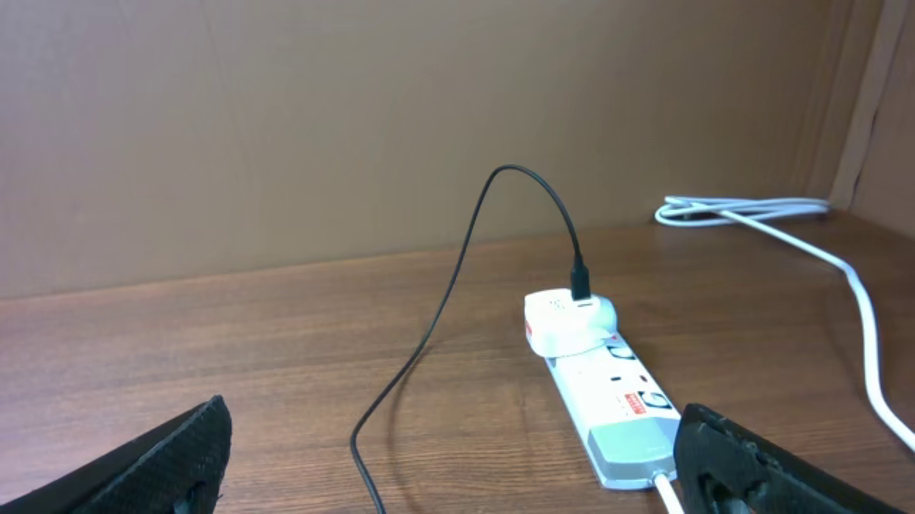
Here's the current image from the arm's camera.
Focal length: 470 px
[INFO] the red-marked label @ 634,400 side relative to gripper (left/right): right
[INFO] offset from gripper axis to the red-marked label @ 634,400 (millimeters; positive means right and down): [120, 146]
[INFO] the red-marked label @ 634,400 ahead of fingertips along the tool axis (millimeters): 171
